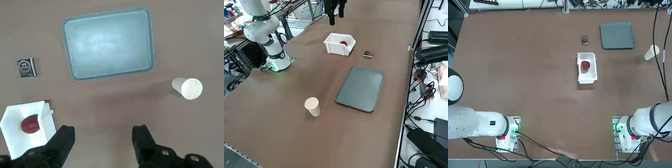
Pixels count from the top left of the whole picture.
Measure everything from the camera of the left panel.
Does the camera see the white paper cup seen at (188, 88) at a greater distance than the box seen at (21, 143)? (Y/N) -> N
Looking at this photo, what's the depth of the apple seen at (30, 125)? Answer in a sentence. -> From the lens, the apple seen at (30, 125) is about 55 cm away.
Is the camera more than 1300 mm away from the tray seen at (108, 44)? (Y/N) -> N
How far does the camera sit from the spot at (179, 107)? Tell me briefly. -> The spot at (179, 107) is at a depth of 62 cm.
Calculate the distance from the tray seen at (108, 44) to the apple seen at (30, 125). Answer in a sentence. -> Taking depth into account, the tray seen at (108, 44) and the apple seen at (30, 125) are 46 cm apart.
